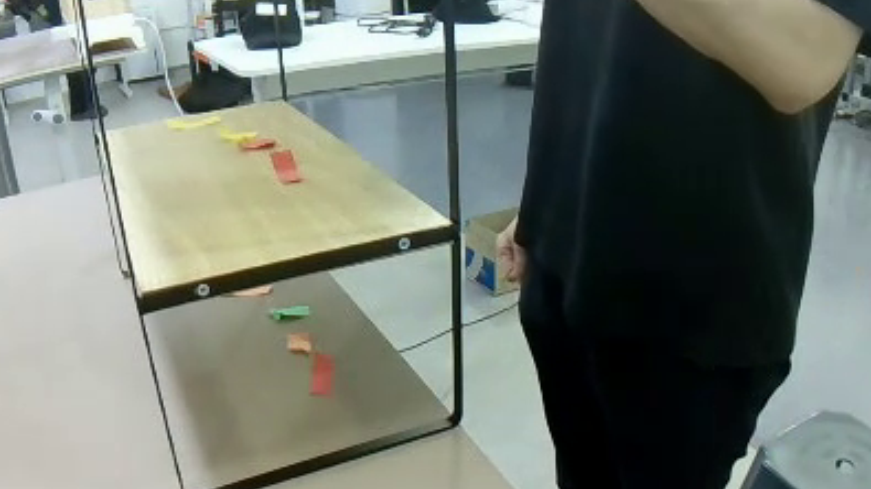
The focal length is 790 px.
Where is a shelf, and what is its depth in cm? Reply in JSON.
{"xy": [289, 225], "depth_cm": 52.0}
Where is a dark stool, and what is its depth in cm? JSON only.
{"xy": [828, 487], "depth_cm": 106.1}
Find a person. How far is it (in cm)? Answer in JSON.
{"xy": [706, 104], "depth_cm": 53.3}
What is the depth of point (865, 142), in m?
3.86
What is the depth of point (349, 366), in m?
0.67
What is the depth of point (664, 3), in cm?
45.0
